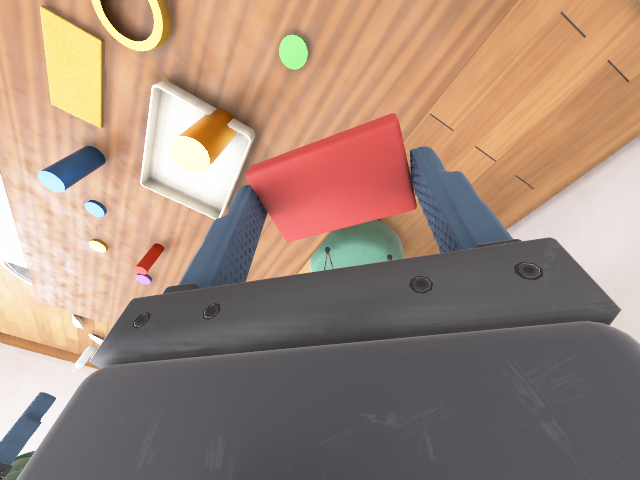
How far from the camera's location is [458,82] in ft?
3.39

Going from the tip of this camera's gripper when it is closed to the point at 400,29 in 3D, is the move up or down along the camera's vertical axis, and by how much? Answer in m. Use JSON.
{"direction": "up", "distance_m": 0.217}

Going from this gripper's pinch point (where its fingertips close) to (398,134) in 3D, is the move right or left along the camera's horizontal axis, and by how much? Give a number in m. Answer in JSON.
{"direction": "right", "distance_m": 0.028}

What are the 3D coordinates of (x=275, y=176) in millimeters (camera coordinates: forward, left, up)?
(140, 23, 33)

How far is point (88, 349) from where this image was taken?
2.86 m

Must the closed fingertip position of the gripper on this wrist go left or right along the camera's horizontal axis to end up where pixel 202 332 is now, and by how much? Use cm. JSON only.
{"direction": "left", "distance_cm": 3.4}

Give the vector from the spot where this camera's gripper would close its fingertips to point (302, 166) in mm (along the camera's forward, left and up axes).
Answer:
(-14, 15, 5)

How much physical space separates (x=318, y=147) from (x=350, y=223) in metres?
0.05

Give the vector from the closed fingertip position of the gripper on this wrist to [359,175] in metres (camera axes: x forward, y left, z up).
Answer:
(-0.014, -0.013, 0.001)

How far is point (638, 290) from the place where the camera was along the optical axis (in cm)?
90.6

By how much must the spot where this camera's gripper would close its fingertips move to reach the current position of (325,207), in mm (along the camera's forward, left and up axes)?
(1, 4, -13)

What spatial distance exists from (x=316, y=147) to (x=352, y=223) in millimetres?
48

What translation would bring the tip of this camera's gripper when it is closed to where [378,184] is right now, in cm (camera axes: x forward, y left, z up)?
(-1.2, -2.3, -0.3)

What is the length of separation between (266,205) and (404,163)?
0.08 meters

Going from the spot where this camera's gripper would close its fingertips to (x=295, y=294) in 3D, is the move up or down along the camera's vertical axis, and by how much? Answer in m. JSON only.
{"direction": "down", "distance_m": 0.044}

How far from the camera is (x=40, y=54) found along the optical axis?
37.3 centimetres

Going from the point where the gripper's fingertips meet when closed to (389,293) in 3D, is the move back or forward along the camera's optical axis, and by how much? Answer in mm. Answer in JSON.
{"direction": "back", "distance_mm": 90}

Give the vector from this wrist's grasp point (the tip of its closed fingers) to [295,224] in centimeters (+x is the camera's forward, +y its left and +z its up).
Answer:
(1.0, 2.1, -2.2)

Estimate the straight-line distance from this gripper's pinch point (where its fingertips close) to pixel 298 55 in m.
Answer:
0.28

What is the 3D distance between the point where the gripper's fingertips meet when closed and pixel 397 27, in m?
0.29
